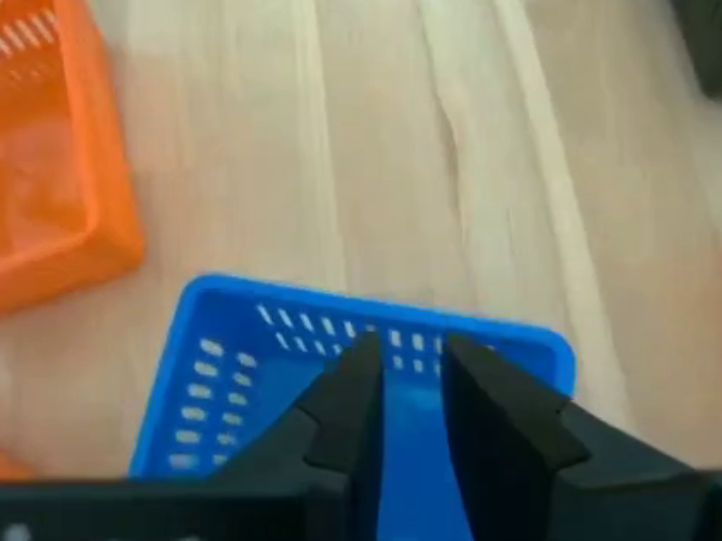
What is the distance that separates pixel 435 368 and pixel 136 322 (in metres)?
0.132

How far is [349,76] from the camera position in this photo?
267mm

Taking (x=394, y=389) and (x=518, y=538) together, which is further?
(x=394, y=389)

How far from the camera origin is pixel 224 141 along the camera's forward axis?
0.265 m

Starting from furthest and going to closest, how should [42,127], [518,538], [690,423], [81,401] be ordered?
[42,127], [81,401], [690,423], [518,538]

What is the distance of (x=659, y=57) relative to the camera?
24.4 cm

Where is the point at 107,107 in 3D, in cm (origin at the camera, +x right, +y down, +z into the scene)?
(-11.8, -7.6, 25.7)

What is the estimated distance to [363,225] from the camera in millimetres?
239

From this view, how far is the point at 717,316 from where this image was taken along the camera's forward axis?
20.4 centimetres

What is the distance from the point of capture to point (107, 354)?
23.7 cm

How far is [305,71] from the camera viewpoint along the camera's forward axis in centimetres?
27.2

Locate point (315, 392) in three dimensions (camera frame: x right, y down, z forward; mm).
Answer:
(-6, 17, 78)

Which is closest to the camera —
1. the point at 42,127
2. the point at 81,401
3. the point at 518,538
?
the point at 518,538

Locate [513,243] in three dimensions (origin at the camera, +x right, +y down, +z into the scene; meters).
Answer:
(0.062, -0.011, 0.226)

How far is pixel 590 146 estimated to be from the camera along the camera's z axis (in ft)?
0.771

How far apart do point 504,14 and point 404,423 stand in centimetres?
19.6

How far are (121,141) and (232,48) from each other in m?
0.074

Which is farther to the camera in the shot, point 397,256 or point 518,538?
point 397,256

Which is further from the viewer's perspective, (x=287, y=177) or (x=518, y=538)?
(x=287, y=177)

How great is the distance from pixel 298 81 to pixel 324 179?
0.057m

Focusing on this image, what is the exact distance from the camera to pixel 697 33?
0.236 metres

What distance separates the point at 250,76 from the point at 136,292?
119 mm

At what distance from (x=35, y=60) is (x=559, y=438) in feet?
1.072
